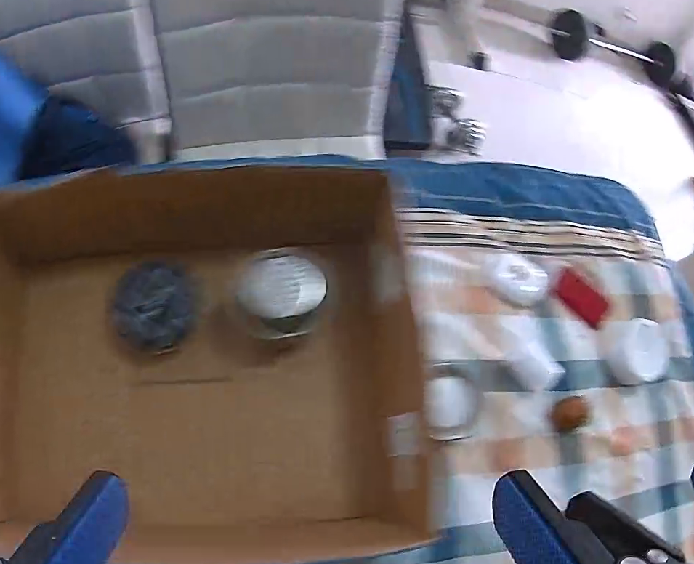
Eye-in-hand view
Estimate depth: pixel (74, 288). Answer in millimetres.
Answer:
350 millimetres
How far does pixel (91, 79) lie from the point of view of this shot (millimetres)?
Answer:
711 millimetres
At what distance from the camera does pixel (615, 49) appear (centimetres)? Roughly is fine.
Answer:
198 centimetres
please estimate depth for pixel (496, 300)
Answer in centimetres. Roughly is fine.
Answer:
42 centimetres
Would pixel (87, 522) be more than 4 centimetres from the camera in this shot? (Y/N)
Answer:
Y
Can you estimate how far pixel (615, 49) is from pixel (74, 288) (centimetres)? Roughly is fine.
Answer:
281 centimetres
